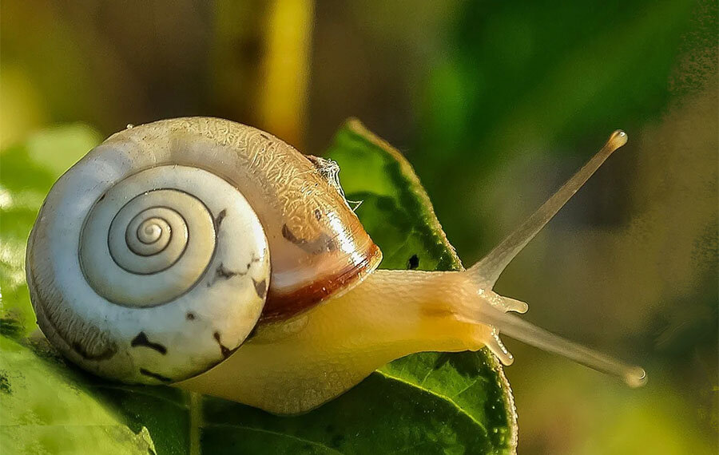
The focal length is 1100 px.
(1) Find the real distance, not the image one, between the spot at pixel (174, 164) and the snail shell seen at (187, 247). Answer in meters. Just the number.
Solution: 0.004
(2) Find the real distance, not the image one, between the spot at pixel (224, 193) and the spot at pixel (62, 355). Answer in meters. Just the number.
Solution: 0.009
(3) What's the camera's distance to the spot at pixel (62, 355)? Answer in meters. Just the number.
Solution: 0.045
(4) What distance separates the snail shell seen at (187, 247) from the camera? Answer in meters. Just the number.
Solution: 0.045
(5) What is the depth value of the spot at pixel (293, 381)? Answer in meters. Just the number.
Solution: 0.049
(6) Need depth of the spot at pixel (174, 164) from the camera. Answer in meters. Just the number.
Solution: 0.047
